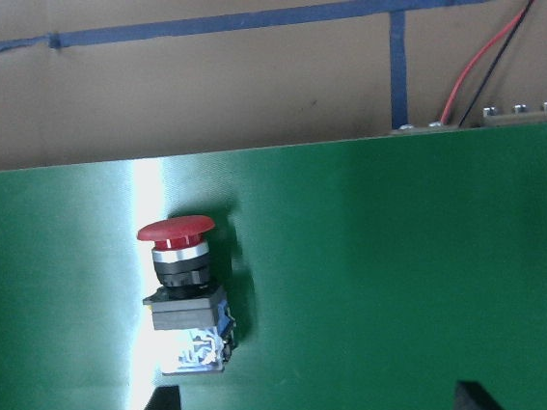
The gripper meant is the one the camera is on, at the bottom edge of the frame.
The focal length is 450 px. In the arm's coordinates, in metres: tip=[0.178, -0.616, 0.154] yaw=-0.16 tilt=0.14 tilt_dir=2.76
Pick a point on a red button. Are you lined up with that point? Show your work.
Red button: at (177, 232)
Where the gripper would land: (325, 329)
Offset right in the picture ≈ -0.072 m
Offset up in the picture ≈ 0.055 m
Picture right, in the arm's axes = (cos(yaw), sin(yaw)) = (cos(-0.16), sin(-0.16)) = (0.987, -0.159)
Picture up, in the arm's axes = (-sin(yaw), cos(yaw)) = (0.159, 0.987)
Move = offset right · picture right + offset up · picture up = -0.072 · (0.987, -0.159) + 0.055 · (0.159, 0.987) = (-0.062, 0.066) m
New position = tip + move = (0.178, -0.616) + (-0.062, 0.066) = (0.116, -0.550) m
Length of the move = √((-0.062)² + 0.066²) = 0.091 m
Lined up (within 0.02 m)? 0.091 ≥ 0.02, so no
